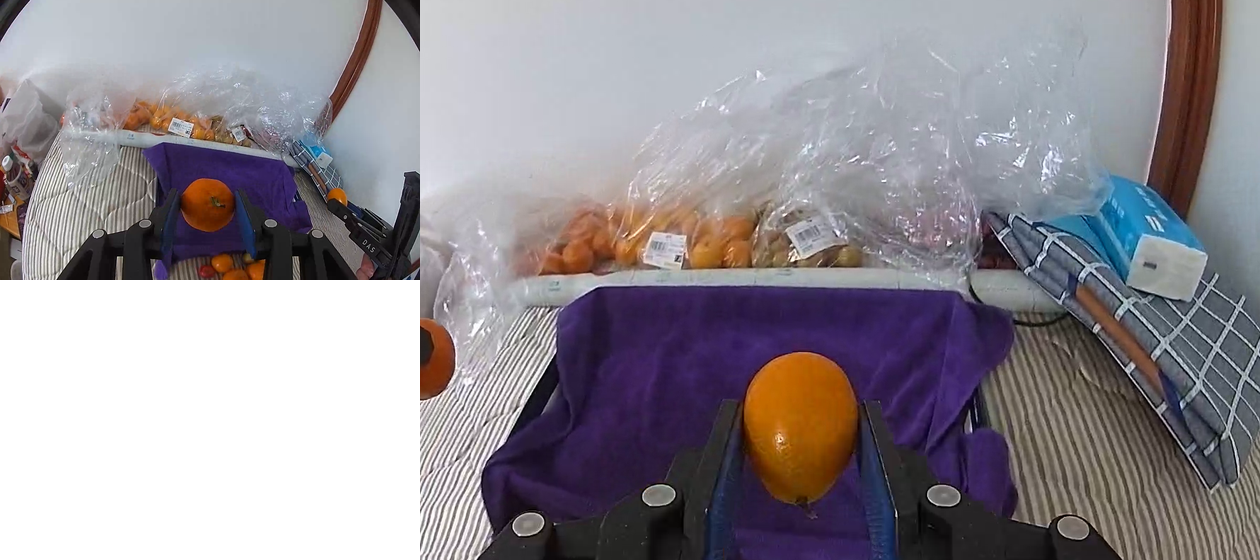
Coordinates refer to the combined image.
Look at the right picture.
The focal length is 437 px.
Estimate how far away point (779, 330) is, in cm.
35.9
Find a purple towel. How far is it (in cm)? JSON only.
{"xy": [721, 358], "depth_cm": 34.7}
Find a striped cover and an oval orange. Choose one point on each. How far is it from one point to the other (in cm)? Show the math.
Striped cover: at (1110, 457), depth ≈ 23.9 cm
Oval orange: at (802, 428), depth ≈ 10.7 cm
Offset across the image ≈ 23.5 cm
Depth offset = 23.9 − 10.7 = 13.2 cm
Straight-line distance = √(offset across the image² + depth offset²) = √(23.5² + 13.2²) = 27.0 cm
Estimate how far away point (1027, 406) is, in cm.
28.7
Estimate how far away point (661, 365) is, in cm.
34.4
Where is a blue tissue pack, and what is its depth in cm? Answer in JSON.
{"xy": [1146, 235], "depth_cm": 28.2}
